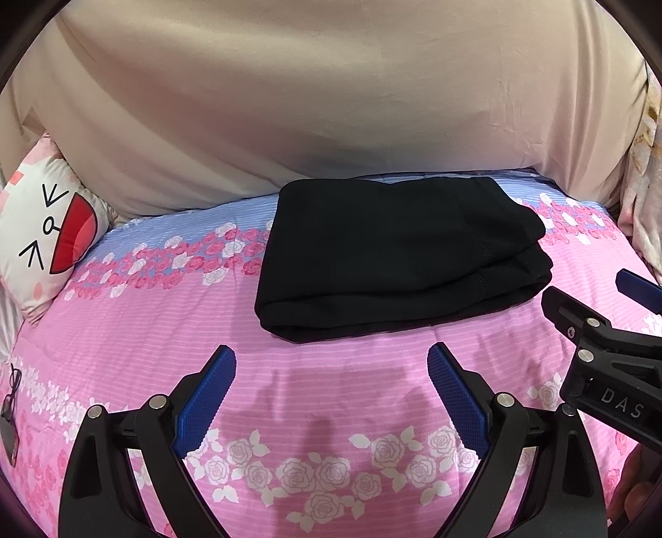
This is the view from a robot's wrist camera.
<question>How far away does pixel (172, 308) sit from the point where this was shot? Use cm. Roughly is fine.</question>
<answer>~26 centimeters</answer>
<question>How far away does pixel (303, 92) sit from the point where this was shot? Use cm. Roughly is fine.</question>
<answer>~24 centimeters</answer>
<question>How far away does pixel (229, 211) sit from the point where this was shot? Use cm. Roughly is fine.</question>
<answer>~42 centimeters</answer>
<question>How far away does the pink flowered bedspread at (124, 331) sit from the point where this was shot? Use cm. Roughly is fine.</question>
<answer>~24 centimeters</answer>
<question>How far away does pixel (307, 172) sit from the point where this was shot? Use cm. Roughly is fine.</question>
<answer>~38 centimeters</answer>
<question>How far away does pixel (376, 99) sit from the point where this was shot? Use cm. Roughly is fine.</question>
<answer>~25 centimeters</answer>
